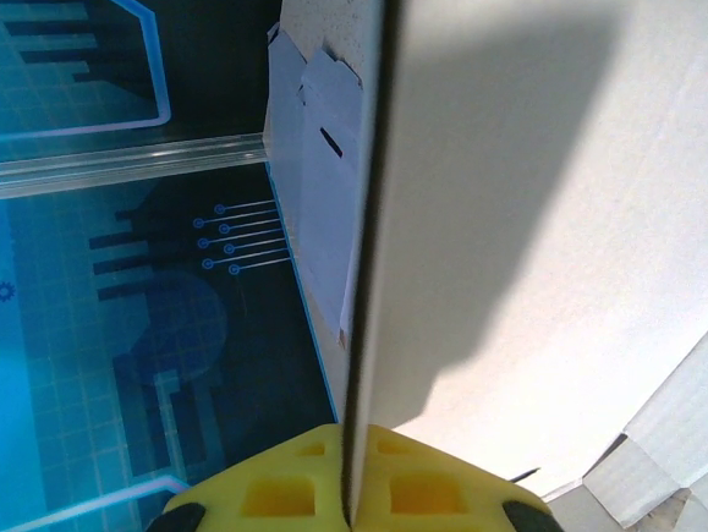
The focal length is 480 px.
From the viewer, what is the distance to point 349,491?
65 mm

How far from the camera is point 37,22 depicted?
0.522m

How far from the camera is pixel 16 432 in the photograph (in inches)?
25.28

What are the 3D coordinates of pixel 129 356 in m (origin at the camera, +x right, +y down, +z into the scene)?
(-0.339, 0.136, 0.709)

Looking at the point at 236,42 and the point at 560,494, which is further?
the point at 236,42

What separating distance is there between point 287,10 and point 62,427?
625 mm

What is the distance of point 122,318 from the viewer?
0.724 meters

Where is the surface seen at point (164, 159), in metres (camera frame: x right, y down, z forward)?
(-0.320, -0.180, 0.802)

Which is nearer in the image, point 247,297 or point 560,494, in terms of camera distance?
point 560,494

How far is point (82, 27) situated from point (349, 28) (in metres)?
0.359

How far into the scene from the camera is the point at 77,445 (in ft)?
2.153

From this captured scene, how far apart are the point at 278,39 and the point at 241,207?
331 mm

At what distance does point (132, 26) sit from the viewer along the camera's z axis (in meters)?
0.562

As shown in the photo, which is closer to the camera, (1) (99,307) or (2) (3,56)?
(2) (3,56)

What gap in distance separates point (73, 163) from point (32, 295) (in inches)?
8.55

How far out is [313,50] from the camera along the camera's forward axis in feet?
1.559

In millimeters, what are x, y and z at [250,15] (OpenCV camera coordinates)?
(-130, -313, 595)

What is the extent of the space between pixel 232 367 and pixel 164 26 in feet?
1.582

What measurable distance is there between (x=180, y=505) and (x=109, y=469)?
2.364 ft

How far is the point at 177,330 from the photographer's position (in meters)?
0.740

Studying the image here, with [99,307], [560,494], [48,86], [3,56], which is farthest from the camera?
[99,307]

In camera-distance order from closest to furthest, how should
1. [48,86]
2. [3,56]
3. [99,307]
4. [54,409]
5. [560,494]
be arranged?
[560,494], [3,56], [48,86], [54,409], [99,307]

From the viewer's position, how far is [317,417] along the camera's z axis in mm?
755
